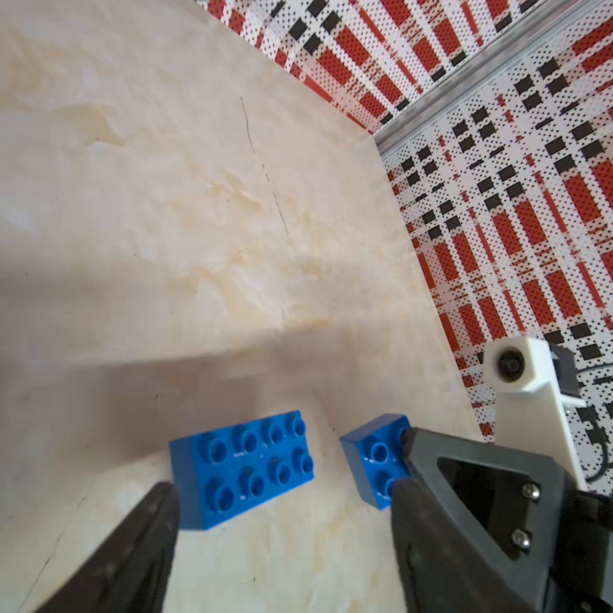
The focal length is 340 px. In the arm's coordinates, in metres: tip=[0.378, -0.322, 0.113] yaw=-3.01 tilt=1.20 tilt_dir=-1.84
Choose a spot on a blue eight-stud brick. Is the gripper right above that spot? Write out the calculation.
Blue eight-stud brick: pixel (244, 467)
Going straight down, the gripper lands at: (185, 507)
Error right in the image ≈ 0.023 m
Error up in the image ≈ 0.014 m
Image right, in the arm's axes = (cos(yaw), sin(yaw)) = (cos(-3.01), sin(-3.01)) = (-0.991, -0.131)
Image up, in the arm's axes = (-sin(yaw), cos(yaw)) = (0.131, -0.991)
Move = error right × image right + error up × image up = 0.023 × (-0.991, -0.131) + 0.014 × (0.131, -0.991) = (-0.021, -0.017) m
Goal = tip + move = (0.378, -0.322) + (-0.021, -0.017) = (0.357, -0.339) m
Length of the move = √((-0.021)² + (-0.017)²) = 0.027 m
Lined up (within 0.02 m)? 0.027 ≥ 0.02, so no
